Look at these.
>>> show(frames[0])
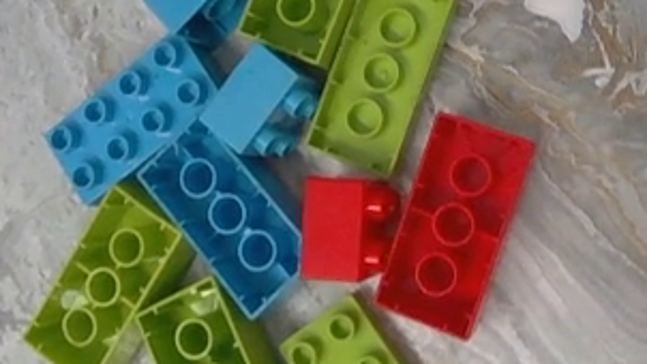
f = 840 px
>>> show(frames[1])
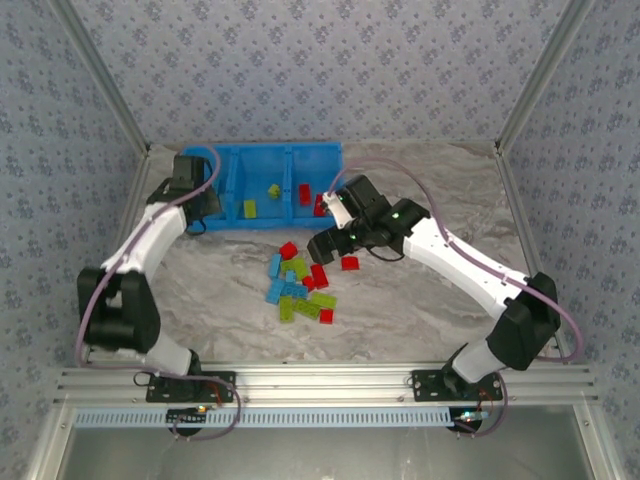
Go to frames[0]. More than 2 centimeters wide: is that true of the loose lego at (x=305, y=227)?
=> yes
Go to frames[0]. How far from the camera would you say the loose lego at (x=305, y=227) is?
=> 25.9 centimeters
